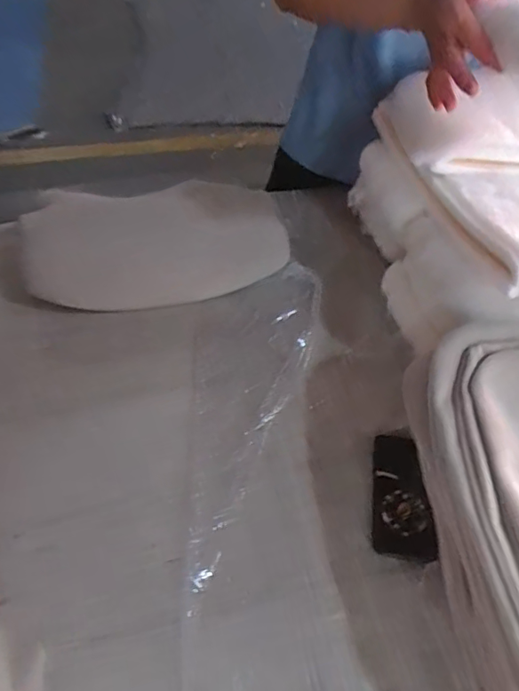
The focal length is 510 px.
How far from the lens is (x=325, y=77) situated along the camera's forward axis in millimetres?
956

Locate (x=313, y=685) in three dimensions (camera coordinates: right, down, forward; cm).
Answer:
(5.9, 37.0, 56.1)

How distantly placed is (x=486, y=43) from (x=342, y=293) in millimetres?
420

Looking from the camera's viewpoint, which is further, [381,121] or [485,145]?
[381,121]

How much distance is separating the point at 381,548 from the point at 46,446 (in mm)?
459

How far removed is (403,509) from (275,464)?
0.177m

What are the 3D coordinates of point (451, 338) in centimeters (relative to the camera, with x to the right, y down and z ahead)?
(24.8, -0.9, 66.5)

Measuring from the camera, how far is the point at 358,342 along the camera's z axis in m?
0.846

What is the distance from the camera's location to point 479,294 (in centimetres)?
69.0

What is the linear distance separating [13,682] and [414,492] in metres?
0.502

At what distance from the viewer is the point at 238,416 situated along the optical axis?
0.730m

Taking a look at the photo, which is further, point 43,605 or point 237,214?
point 237,214

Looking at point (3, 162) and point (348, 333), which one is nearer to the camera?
point (348, 333)

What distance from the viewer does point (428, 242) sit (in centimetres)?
76.0

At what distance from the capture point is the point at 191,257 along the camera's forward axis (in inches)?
34.51

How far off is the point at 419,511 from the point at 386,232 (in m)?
0.456

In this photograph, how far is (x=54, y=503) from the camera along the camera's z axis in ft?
2.136

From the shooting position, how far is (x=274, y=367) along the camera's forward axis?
79.3 centimetres

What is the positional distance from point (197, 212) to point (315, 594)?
0.618 meters

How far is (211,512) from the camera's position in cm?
65.2

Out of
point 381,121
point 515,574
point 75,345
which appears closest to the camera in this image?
point 515,574

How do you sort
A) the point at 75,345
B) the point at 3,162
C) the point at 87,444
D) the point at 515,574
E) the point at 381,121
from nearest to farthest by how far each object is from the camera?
1. the point at 515,574
2. the point at 87,444
3. the point at 75,345
4. the point at 381,121
5. the point at 3,162

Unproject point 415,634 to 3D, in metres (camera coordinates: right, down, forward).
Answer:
(0.179, 0.331, 0.589)
